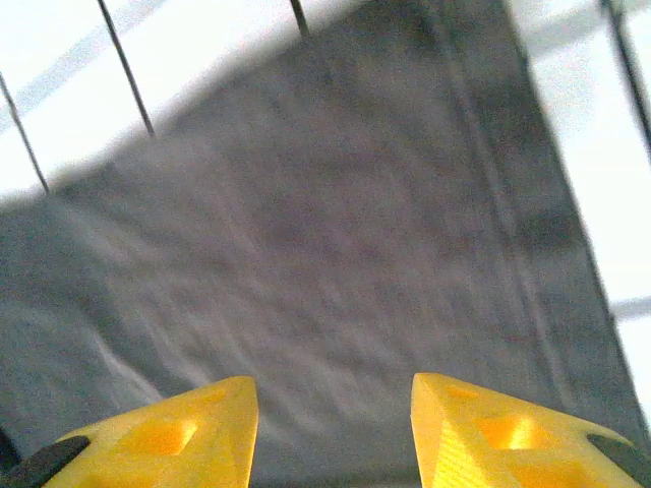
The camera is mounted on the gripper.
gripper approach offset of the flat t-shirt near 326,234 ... 3.9 inches.
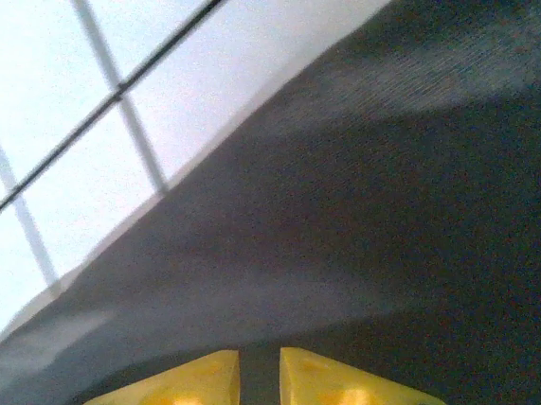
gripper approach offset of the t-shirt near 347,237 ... 1.2 inches.
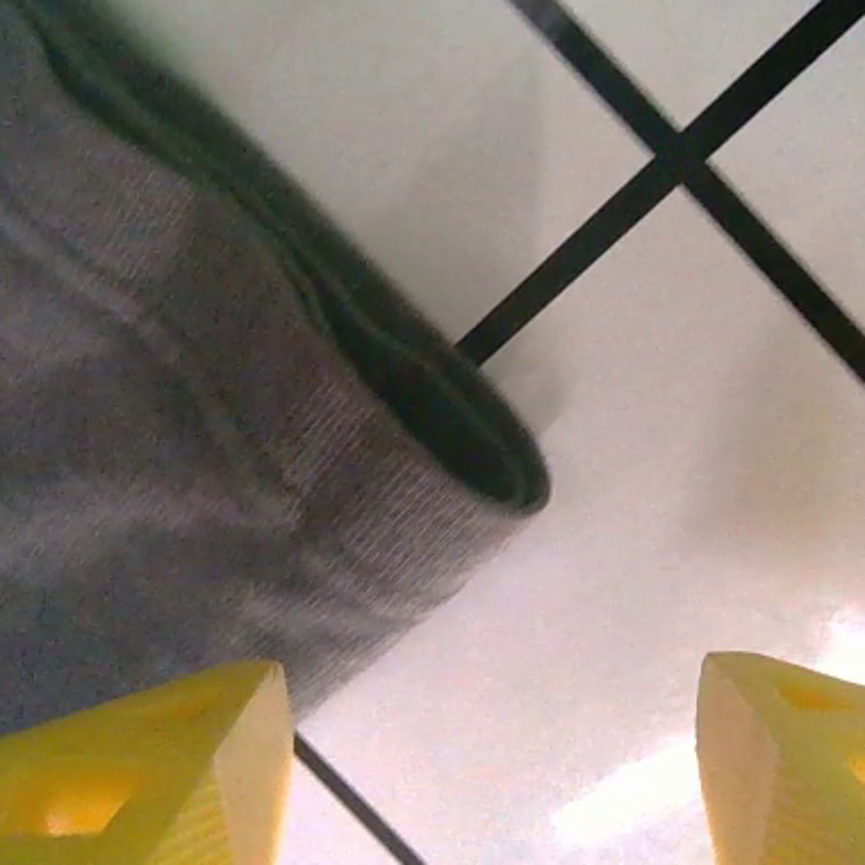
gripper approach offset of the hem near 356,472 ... 1.1 inches.
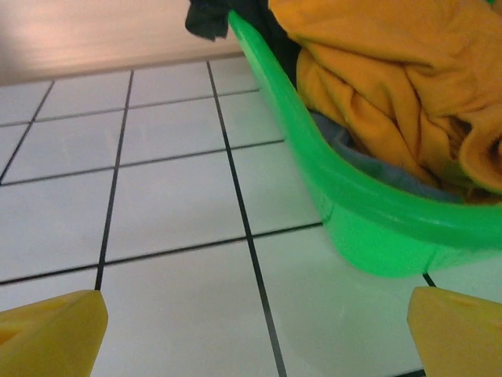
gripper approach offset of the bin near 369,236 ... 2.4 inches.
